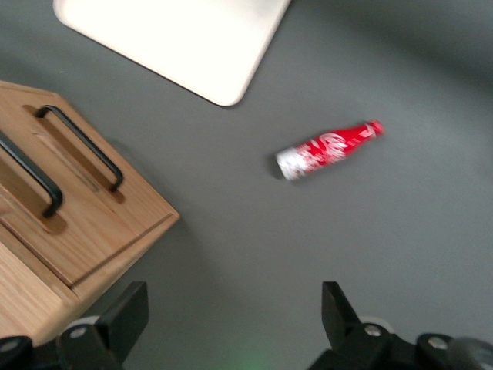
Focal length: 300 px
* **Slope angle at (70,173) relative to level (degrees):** 90
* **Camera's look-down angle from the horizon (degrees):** 79
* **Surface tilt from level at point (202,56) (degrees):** 0
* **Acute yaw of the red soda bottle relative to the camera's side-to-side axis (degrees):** 24
